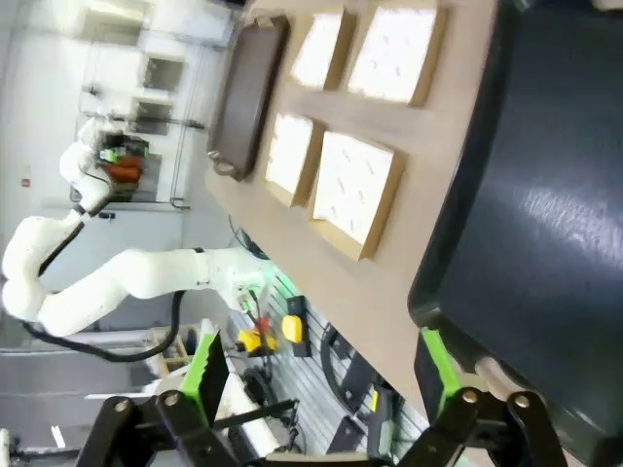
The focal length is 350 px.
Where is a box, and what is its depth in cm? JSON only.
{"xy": [355, 187], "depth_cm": 47.7}
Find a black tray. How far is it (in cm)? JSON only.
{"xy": [522, 267], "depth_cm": 28.6}
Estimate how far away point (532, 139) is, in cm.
27.2
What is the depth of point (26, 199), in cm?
314.5
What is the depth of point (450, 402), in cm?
9.5
